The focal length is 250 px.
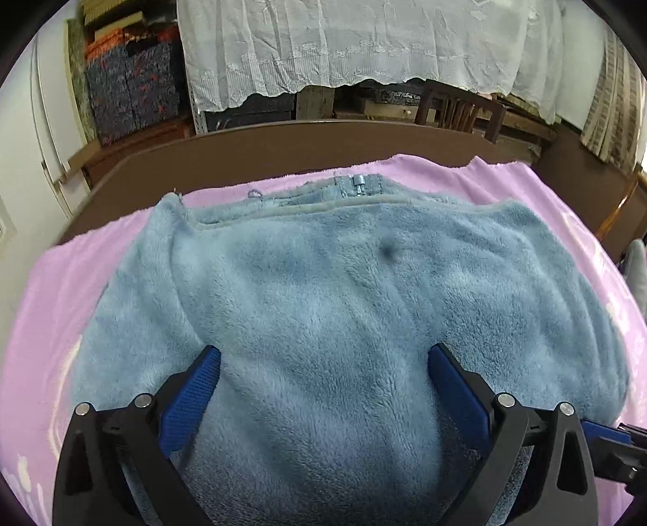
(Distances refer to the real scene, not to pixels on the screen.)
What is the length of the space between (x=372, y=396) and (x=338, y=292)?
0.05 metres

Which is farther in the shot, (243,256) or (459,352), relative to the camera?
(243,256)

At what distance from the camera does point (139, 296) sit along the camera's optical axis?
0.340 feet

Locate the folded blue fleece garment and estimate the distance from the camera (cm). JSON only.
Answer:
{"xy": [345, 309], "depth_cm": 10.7}

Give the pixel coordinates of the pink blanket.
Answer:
[58,285]

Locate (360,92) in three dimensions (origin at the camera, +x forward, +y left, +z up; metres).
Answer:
(0.932, -0.164, 0.764)

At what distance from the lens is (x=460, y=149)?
37.8 centimetres

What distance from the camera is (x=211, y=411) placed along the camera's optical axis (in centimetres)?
8.0

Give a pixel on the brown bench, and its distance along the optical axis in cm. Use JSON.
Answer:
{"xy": [251, 153], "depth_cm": 31.9}

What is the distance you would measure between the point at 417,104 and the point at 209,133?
942mm

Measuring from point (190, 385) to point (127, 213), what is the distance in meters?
0.27

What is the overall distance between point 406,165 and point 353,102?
94.8 centimetres

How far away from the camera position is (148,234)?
11.9 centimetres

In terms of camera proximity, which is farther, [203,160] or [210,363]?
[203,160]

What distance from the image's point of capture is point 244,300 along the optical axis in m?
0.11

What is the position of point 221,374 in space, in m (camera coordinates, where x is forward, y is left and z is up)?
(0.091, 0.042, -0.046)

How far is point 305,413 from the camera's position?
82mm

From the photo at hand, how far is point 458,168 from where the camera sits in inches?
11.98

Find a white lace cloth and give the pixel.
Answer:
(366, 43)

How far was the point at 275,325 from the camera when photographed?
101 millimetres

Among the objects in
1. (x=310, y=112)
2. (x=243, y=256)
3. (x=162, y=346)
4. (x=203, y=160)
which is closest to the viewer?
(x=162, y=346)
